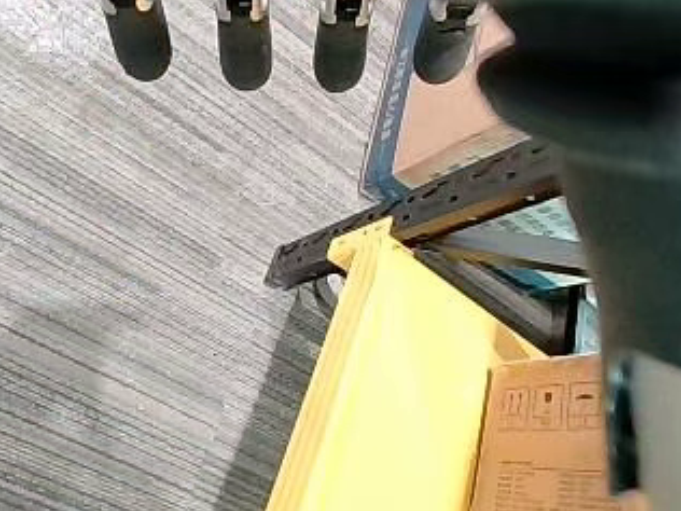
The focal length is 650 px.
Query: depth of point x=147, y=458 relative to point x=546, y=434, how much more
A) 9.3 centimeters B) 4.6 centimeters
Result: A
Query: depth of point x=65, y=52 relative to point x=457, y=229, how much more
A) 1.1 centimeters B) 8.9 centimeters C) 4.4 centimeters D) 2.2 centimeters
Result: B
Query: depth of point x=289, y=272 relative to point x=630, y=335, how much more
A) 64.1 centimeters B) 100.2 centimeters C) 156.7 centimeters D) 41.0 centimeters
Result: A
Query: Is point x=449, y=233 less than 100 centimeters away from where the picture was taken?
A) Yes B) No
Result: A
